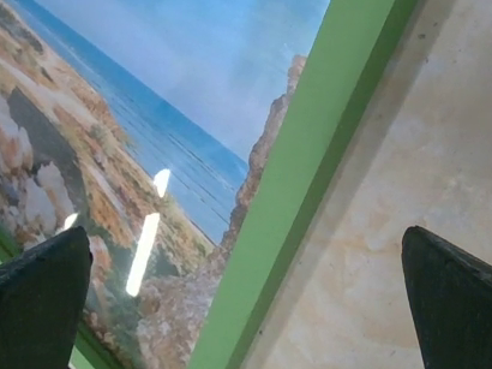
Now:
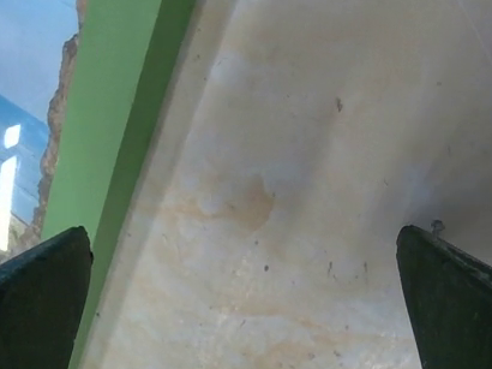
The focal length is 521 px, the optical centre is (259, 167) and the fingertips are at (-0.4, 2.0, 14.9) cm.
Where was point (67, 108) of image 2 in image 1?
[269, 153]
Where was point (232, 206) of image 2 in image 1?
[396, 244]
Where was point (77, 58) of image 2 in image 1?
[283, 113]
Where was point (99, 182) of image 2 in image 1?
[286, 214]
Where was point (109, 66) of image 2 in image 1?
[311, 120]
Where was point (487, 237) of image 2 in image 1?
out of view
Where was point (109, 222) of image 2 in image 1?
[288, 250]
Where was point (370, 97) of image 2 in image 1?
out of view
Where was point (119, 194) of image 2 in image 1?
[300, 226]
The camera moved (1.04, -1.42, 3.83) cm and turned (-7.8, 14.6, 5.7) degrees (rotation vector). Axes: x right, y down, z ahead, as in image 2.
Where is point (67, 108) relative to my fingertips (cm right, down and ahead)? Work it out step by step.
In image 1: (269, 153)
Lens distortion: small
Without the rotation = (269, 153) rotated by (7.8, -14.6, -5.7) degrees = (128, 85)
Disparity in x = 128 - 67 = 61 px
Pixels from centre = 128 - 259 = -131 px
Depth = (focal length * move right - pixels from centre * move ahead) / disparity = (521 * 1.04 - (-131) * 3.83) / 61 = (541.84 - (-501.73)) / 61 = 1043.57 / 61 = 17.1 cm
Right of the camera = (x - centre x) * depth / focal length = (67 - 259) * 17.1 / 521 = -6.3 cm
Down from the camera = (y - centre y) * depth / focal length = (108 - 167) * 17.1 / 521 = -1.9 cm
From the fingertips = (right, down, depth) - fingertips = (-6.3, -1.9, 17.1) - (-0.4, 2.0, 14.9) = (-5.9, -3.9, 2.2) cm
Between the fingers? no
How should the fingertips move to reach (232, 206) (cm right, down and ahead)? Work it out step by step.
In image 1: (396, 244)
Lens distortion: small
Without the rotation = (396, 244) rotated by (7.8, -14.6, -5.7) degrees = (263, 164)
Disparity in y = 164 - 206 = -42 px
Pixels from centre = 164 - 167 = -3 px
Depth = (focal length * move down - pixels from centre * move ahead) / disparity = (521 * (-1.42) - (-3) * 3.83) / (-42) = (-739.82 - (-11.49)) / (-42) = -728.33 / (-42) = 17.3 cm
Right of the camera = (x - centre x) * depth / focal length = (232 - 259) * 17.3 / 521 = -0.9 cm
Down from the camera = (y - centre y) * depth / focal length = (206 - 167) * 17.3 / 521 = 1.3 cm
From the fingertips = (right, down, depth) - fingertips = (-0.9, 1.3, 17.3) - (-0.4, 2.0, 14.9) = (-0.5, -0.7, 2.4) cm
Between the fingers? no
